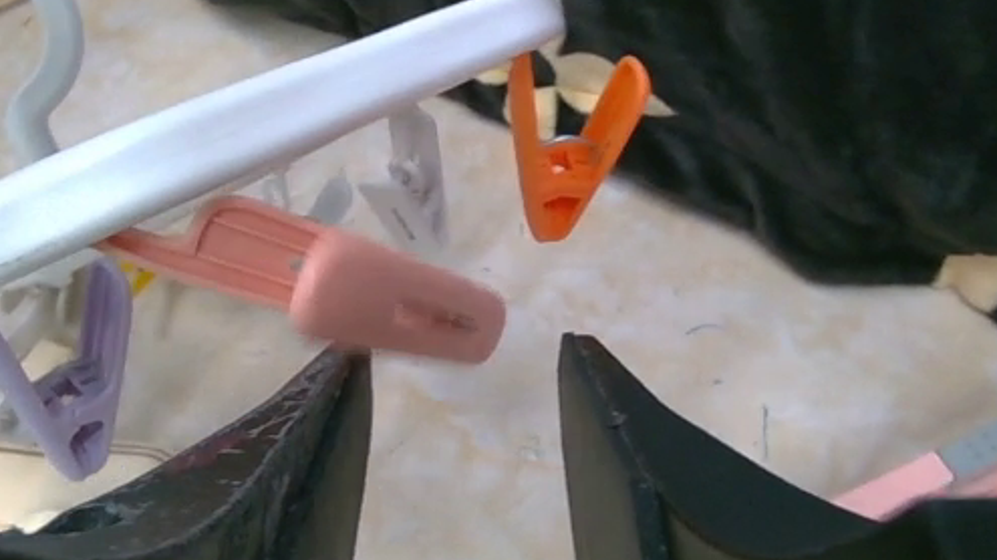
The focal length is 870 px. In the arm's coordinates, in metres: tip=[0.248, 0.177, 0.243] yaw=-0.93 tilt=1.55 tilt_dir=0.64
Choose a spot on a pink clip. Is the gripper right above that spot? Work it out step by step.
Pink clip: at (369, 299)
Spot straight below the gripper: (469, 349)
Gap right in the image ≈ -0.014 m
Gap up in the image ≈ -0.003 m
Image right, in the arm's axes = (cos(yaw), sin(yaw)) = (cos(-0.93), sin(-0.93)) = (0.598, -0.802)
Image up, in the arm's axes = (-sin(yaw), cos(yaw)) = (0.802, 0.598)
Move = gap right × image right + gap up × image up = -0.014 × (0.598, -0.802) + (-0.003) × (0.802, 0.598) = (-0.011, 0.009) m
Target = tip + move = (0.248, 0.177) + (-0.011, 0.009) = (0.237, 0.186) m
Length of the move = √((-0.011)² + 0.009²) = 0.014 m
Lined up (within 0.02 m)? 0.014 < 0.02, so yes
